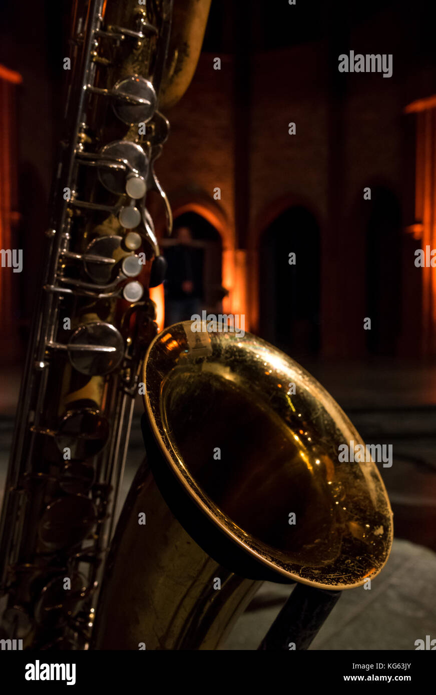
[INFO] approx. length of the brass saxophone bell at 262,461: 16.0 cm.
